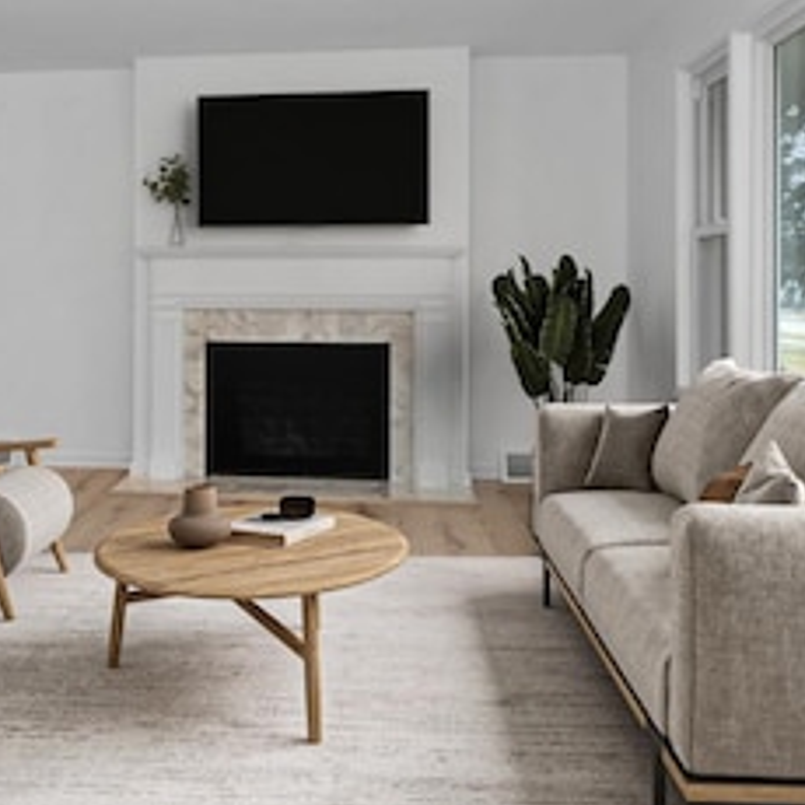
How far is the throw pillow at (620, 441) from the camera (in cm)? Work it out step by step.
Edges: (636, 403), (615, 490)
Actual size ≈ 31.6 cm
Size in pixels = √((636 − 615)² + (490 − 403)²) = 89 px
Focal length ≈ 1220 px
Depth = focal length × actual size / size in pixels = 1220 × 31.6 / 89 = 433.2 cm
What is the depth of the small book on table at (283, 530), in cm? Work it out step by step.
Edges: (230, 528), (335, 526)
Actual size ≈ 30.5 cm
Size in pixels = √((335 − 230)² + (528 − 526)²) = 105 px
Depth = focal length × actual size / size in pixels = 1220 × 30.5 / 105 = 354.4 cm
